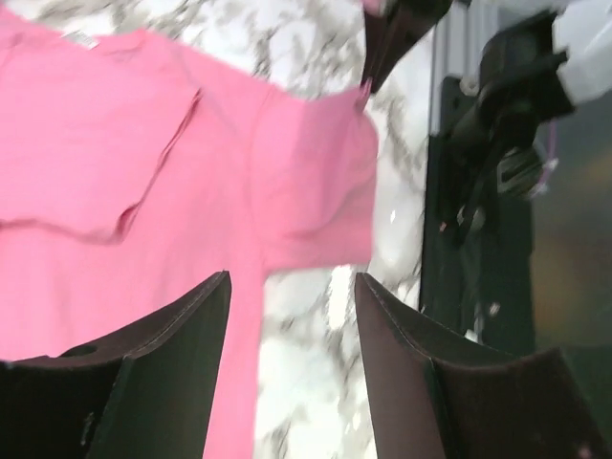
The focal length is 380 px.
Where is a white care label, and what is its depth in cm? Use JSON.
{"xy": [77, 37], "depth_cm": 37.3}
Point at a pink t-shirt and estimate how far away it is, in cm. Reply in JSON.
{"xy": [149, 182], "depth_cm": 34.2}
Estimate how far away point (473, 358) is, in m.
0.067
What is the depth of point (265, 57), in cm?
41.2
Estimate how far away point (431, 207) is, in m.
0.393
